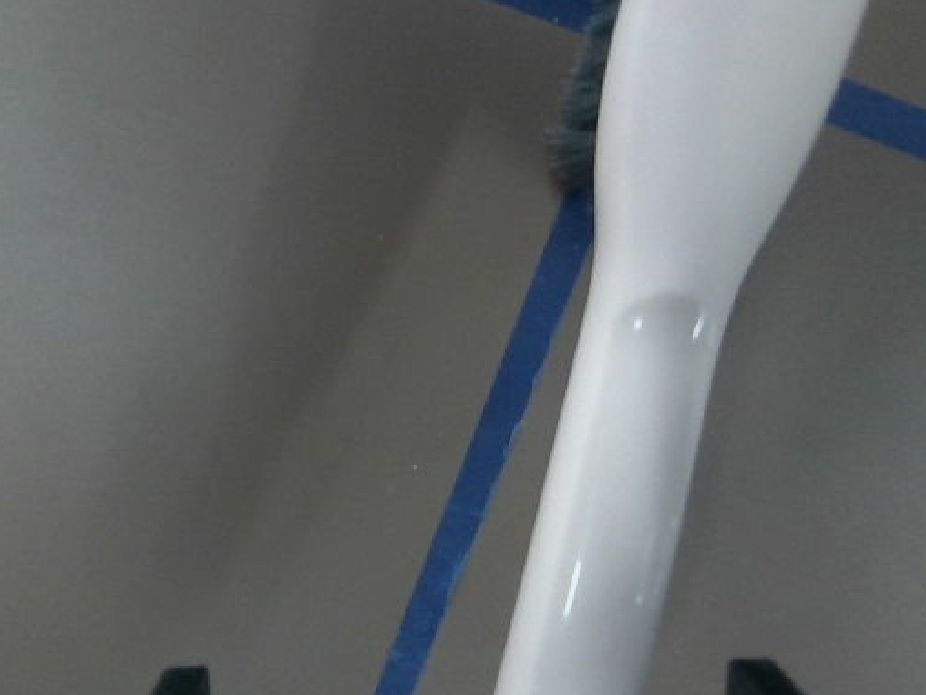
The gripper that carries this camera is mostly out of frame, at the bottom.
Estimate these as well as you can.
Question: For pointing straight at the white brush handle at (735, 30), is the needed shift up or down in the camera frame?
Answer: That's a move up.

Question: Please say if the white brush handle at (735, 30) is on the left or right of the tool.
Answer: Right, I think.

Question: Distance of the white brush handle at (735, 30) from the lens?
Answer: 13.5 cm, roughly.

